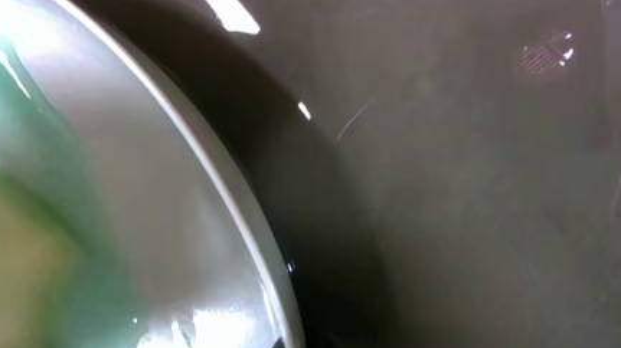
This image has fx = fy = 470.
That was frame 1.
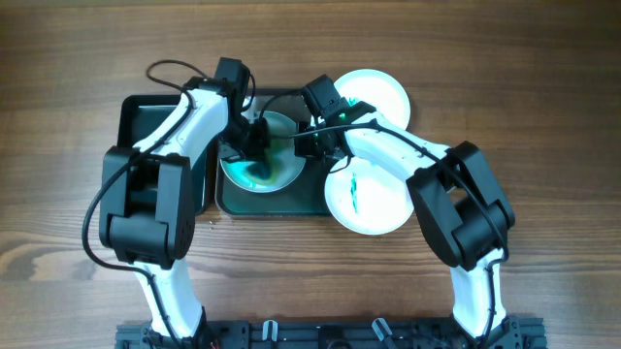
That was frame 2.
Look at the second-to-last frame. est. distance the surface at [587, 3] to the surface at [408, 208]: 4.3 centimetres
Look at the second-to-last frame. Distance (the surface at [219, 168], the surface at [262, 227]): 1.5 centimetres
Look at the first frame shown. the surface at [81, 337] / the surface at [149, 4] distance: 8.3 centimetres
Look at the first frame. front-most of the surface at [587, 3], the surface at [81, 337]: the surface at [587, 3]
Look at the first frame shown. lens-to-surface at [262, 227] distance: 9.5 centimetres
